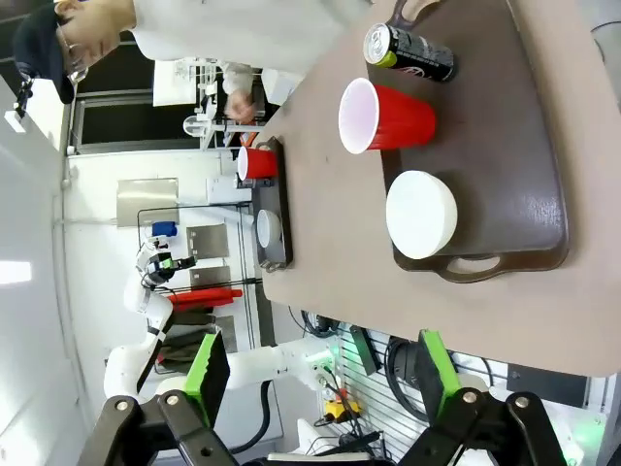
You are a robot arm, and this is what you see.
1. The spot at 51,271 or the spot at 474,310: which one is farther away from the camera?
the spot at 51,271
2. The spot at 243,344 or the spot at 465,212: which one is farther away from the camera?
the spot at 243,344
3. In this picture, how far from the camera is the spot at 111,124? Give it in metres.
4.21 m
4. Quick check: how far is the spot at 85,148 from the spot at 51,271? Give it in metres.
1.77 m
5. If I'm looking through this camera, how far away is the spot at 85,148? Give it in metres.
4.04 m
6. From the camera, how far is the spot at 302,392? Give it in metres.
3.82 m
7. Kindly provide the distance between the spot at 465,212 and the spot at 243,344. Give it in metres.
4.40 m
